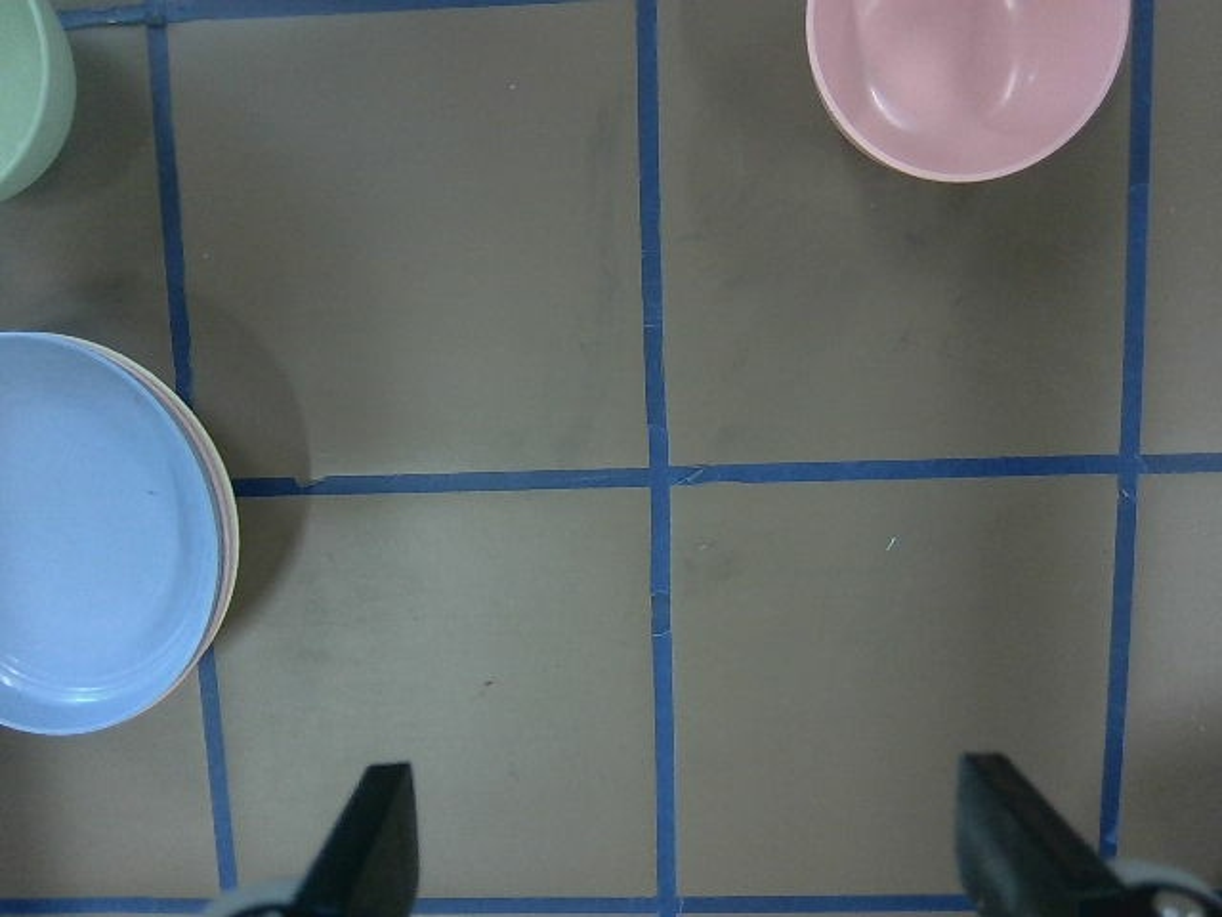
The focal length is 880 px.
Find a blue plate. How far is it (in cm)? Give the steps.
Position in the image: (107, 505)
Endpoints: (110, 362), (110, 725)
Size in the image = 725 - 362 = 363 px
Real size ~ 18.2 cm
Distance = focal length * real size / size in the image = 880 * 18.2 / 363 = 44.1 cm
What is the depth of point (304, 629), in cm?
47.7
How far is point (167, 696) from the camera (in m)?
0.487
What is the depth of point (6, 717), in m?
0.450
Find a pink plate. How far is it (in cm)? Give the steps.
Position in the image: (957, 90)
Endpoints: (820, 90), (1106, 90)
Size in the image = 1106 - 820 = 286 px
Real size ~ 12.5 cm
Distance = focal length * real size / size in the image = 880 * 12.5 / 286 = 38.5 cm
